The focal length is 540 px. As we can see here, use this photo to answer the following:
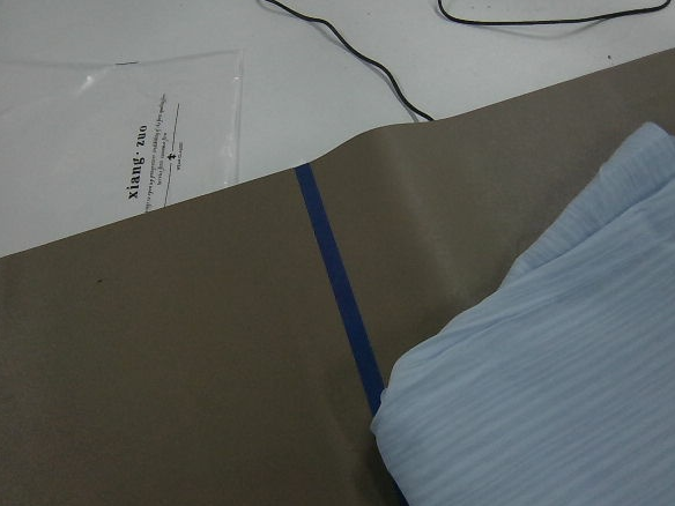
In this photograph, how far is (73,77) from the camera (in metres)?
0.560

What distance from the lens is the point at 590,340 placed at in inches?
10.22

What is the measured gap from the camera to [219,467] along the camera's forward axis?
257 millimetres

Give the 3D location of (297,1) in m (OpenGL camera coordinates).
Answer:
(-0.043, 0.273, -0.583)

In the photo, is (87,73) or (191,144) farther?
(87,73)

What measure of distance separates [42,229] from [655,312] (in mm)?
461

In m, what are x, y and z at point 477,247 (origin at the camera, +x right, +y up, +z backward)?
(0.078, 0.003, -0.296)

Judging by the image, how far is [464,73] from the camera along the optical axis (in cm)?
50.1

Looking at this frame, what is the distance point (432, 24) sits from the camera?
0.539 metres

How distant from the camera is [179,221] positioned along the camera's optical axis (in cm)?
33.0

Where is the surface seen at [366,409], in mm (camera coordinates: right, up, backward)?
(14, -76, -262)

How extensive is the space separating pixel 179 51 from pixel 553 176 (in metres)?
0.421

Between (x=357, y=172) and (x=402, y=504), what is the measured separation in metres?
0.184

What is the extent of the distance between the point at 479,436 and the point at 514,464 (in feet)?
0.068

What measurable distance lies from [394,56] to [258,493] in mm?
421

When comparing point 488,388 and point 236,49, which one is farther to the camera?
point 236,49

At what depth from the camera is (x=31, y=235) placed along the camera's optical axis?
0.463 m

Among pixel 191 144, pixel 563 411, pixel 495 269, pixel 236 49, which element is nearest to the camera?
pixel 563 411

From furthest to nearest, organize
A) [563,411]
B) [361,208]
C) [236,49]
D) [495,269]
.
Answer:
1. [236,49]
2. [361,208]
3. [495,269]
4. [563,411]

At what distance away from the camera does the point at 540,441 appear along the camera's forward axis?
243mm

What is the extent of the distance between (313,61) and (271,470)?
1.333 feet

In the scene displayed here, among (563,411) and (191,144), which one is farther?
(191,144)

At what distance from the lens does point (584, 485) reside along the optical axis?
9.11 inches
